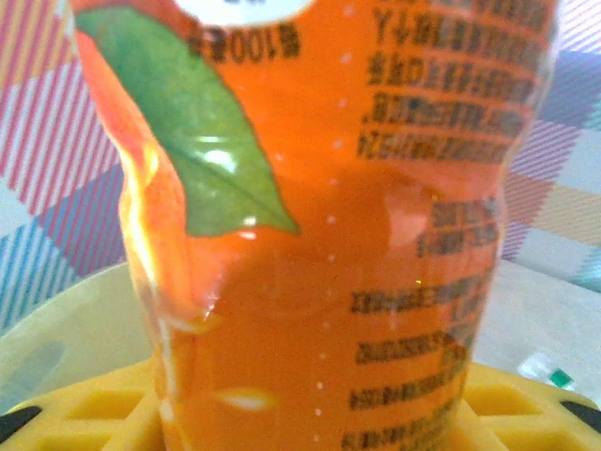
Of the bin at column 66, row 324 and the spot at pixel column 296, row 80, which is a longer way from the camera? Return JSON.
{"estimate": "bin at column 66, row 324"}
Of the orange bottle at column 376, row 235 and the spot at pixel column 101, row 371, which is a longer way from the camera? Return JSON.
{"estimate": "spot at pixel column 101, row 371"}
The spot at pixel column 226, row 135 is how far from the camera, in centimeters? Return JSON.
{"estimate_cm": 5.3}
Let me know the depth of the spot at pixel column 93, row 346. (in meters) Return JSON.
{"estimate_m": 0.289}
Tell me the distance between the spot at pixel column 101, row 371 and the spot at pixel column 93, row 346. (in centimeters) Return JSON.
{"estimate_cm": 2.8}
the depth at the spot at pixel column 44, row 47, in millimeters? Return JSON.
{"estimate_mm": 240}
